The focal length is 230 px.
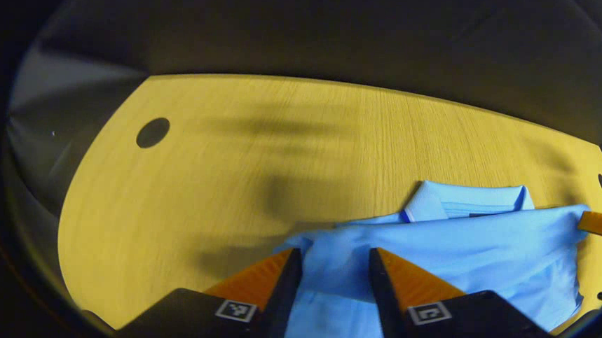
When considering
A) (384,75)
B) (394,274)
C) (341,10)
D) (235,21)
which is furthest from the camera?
(384,75)

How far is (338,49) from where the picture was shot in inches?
8.25

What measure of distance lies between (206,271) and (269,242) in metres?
0.072

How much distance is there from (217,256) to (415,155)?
9.17 inches

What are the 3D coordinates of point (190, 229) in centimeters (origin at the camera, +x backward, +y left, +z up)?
(-19.6, 11.0, -6.7)

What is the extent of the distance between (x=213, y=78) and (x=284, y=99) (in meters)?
0.138

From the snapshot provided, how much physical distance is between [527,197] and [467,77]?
0.617ft

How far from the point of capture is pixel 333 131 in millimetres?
247

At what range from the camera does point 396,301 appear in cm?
7.5

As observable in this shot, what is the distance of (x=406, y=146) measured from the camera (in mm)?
231

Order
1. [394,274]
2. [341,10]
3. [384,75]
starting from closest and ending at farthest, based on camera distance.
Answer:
[394,274] < [341,10] < [384,75]

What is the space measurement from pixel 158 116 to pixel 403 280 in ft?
1.193

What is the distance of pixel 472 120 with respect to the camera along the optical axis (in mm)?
245

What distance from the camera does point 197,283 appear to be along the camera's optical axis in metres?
0.168

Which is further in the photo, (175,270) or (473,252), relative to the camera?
(175,270)

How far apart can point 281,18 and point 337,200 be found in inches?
8.18

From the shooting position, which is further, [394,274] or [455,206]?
[455,206]

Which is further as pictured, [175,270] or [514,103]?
[514,103]

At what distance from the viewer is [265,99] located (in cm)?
28.0

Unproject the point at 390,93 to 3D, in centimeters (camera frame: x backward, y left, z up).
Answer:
(-27.3, -11.8, 11.6)

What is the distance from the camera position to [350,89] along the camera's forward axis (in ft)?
0.920

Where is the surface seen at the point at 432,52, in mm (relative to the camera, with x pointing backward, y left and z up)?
(-180, -133, 140)

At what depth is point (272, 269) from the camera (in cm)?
11.1
